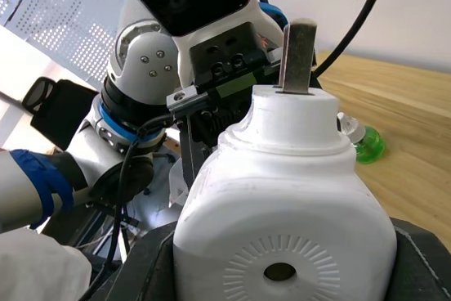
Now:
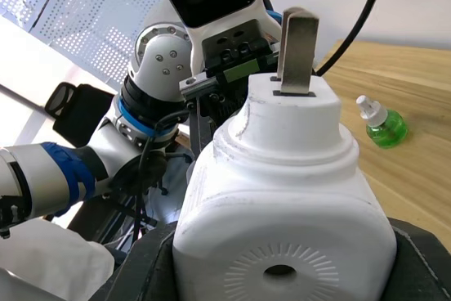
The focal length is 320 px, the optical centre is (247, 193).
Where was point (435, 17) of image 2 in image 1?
[412, 37]
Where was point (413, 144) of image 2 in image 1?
[390, 162]
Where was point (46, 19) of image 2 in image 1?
[23, 13]
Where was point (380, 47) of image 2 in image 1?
[361, 60]
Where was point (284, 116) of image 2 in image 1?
moved
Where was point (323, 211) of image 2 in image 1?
moved
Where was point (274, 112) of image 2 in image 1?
moved
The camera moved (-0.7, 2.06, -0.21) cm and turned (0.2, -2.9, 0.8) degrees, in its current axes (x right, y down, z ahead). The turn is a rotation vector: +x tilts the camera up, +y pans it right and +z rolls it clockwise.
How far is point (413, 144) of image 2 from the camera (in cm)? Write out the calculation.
Match in image 1: (390, 162)
Lens distortion: small
Without the rotation = (390, 162) rotated by (-0.2, 2.9, -0.8) degrees = (409, 160)
Parallax in y = 160 - 144 = 16 px
Pixels from centre = 160 - 193 = -33 px
Depth = (focal length * move down - pixels from centre * move ahead) / parallax = (320 * 2.06 - (-33) * (-0.21)) / 16 = (659.2 - 6.93) / 16 = 652.27 / 16 = 40.8 cm
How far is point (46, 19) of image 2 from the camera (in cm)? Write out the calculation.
Match in image 1: (23, 13)
Lens distortion: small
Without the rotation = (23, 13) rotated by (-0.2, 2.9, -0.8) degrees = (44, 23)
Parallax in y = 23 - 19 = 4 px, too small to triangulate
Depth ≈ 126.6 cm
